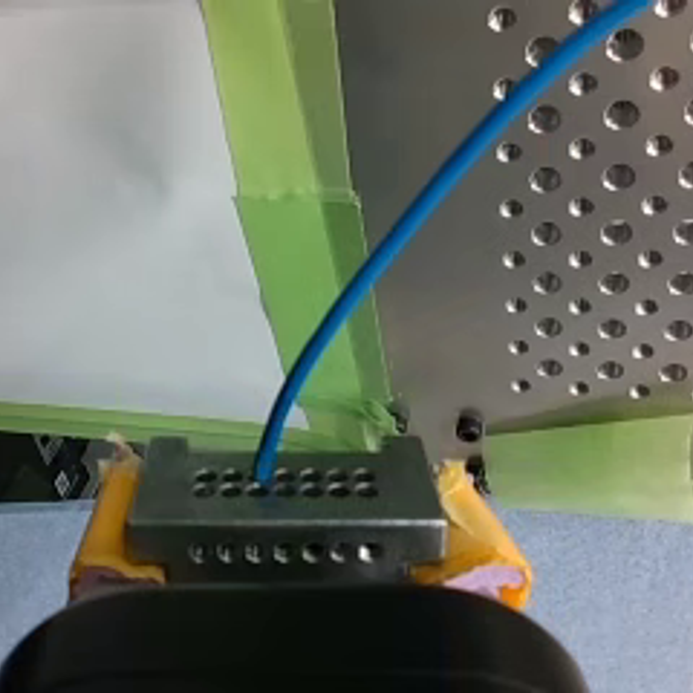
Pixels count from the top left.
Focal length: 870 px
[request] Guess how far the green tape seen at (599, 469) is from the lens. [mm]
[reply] Looks like 326 mm.
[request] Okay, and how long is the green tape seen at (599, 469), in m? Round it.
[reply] 0.07 m.
